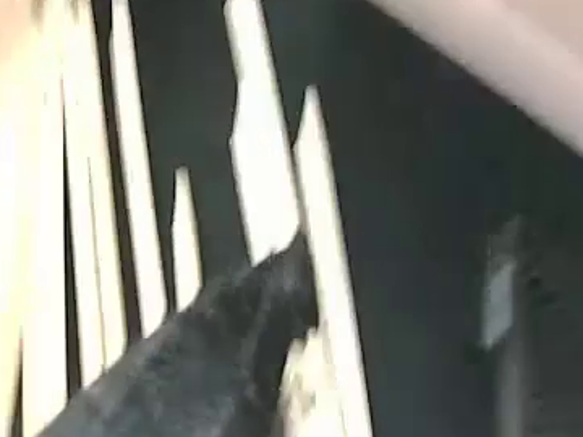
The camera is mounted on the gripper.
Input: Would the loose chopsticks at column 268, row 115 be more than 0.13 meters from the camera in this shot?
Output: Yes
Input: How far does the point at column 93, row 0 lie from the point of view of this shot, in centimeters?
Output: The point at column 93, row 0 sits about 23.5 centimeters away.
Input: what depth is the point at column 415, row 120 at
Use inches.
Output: It's roughly 9.1 inches from the lens.
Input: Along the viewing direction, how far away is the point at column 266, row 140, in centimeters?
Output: Approximately 23.1 centimeters.
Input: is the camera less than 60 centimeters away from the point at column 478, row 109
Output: Yes
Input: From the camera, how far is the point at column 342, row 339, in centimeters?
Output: The point at column 342, row 339 sits about 22.6 centimeters away.
